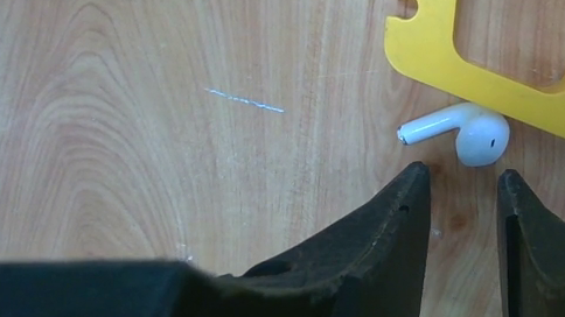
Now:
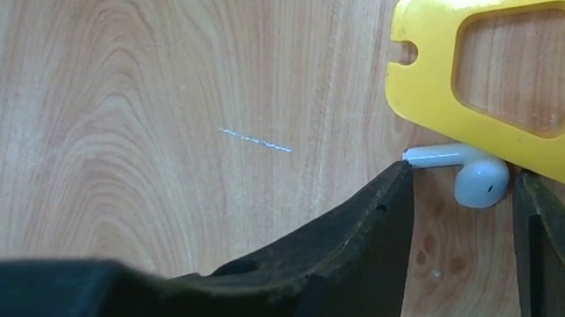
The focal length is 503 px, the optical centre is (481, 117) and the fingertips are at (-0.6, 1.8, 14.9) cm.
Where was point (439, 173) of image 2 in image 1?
[439, 136]
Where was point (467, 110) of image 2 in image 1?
[469, 65]
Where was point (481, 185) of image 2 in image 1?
[483, 141]
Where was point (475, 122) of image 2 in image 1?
[476, 79]
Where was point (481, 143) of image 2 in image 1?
[482, 100]
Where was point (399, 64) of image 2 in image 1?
[398, 19]
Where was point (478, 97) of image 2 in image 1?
[477, 52]
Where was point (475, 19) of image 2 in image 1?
out of view
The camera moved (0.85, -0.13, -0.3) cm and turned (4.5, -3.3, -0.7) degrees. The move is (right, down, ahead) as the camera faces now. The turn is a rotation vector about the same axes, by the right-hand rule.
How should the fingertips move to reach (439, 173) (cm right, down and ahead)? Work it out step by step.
In image 1: (439, 136)
Lens distortion: small
Without the rotation = (439, 136) rotated by (-4.5, 3.3, 0.7) degrees = (467, 175)
Disparity in x = 467 - 439 = 28 px
Pixels from centre = 467 - 481 = -14 px
Depth = (focal length · move right - pixels from centre · move ahead) / disparity = (503 · 0.85 - (-14) · (-0.3)) / 28 = (427.55 - 4.2) / 28 = 423.35 / 28 = 15.1 cm
Right of the camera = (x - centre x) · depth / focal length = (439 - 481) · 15.1 / 503 = -1.3 cm
Down from the camera = (y - centre y) · depth / focal length = (173 - 117) · 15.1 / 503 = 1.7 cm
From the fingertips = (right, down, depth) - fingertips = (-1.3, 1.7, 15.1) - (-0.6, 1.8, 14.9) = (-0.7, -0.1, 0.2) cm
If I closed now, would that point be between the fingertips? yes
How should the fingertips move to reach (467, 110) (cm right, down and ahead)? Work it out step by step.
In image 1: (469, 65)
Lens distortion: small
Without the rotation = (469, 65) rotated by (-4.5, 3.3, 0.7) degrees = (498, 105)
Disparity in x = 498 - 467 = 31 px
Pixels from centre = 498 - 481 = 17 px
Depth = (focal length · move right - pixels from centre · move ahead) / disparity = (503 · 0.85 - 17 · (-0.3)) / 31 = (427.55 - (-5.1)) / 31 = 432.65 / 31 = 14.0 cm
Right of the camera = (x - centre x) · depth / focal length = (467 - 481) · 14.0 / 503 = -0.4 cm
Down from the camera = (y - centre y) · depth / focal length = (110 - 117) · 14.0 / 503 = -0.2 cm
From the fingertips = (right, down, depth) - fingertips = (-0.4, -0.2, 14.0) - (-0.6, 1.8, 14.9) = (0.2, -2.0, -0.9) cm
If I closed now, would that point be between the fingertips? no
